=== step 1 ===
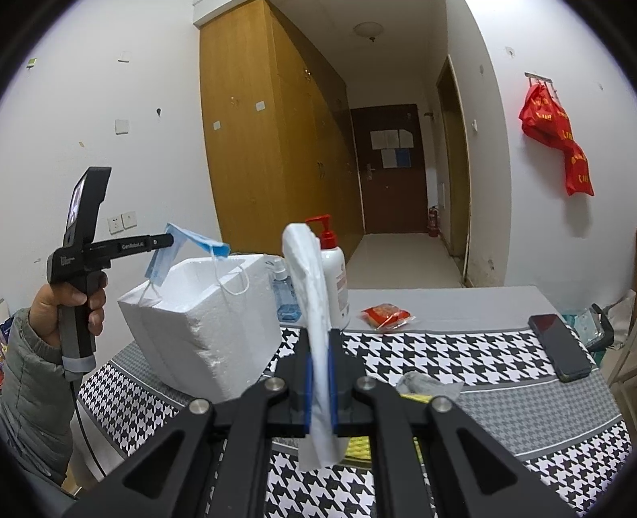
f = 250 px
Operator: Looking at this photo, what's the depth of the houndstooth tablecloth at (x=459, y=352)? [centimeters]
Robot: 31.1 cm.
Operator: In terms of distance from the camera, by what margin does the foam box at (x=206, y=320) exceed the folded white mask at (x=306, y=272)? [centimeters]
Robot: 12.2 cm.
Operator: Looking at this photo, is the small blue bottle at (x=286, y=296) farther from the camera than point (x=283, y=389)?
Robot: Yes.
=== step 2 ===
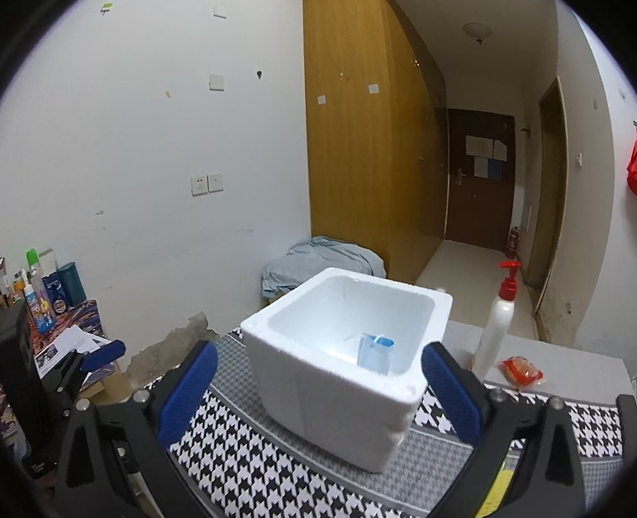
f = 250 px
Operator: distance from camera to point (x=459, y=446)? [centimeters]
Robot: 20.7 cm.
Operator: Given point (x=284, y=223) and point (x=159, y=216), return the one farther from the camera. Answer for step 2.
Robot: Point (x=284, y=223).
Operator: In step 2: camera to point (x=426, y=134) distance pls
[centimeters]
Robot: 184.3 cm.
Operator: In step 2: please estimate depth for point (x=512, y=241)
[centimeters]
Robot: 267.0 cm.
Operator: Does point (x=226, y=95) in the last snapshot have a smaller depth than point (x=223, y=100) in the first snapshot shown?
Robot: Yes.
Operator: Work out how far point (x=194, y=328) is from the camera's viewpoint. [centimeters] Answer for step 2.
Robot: 111.1 cm.
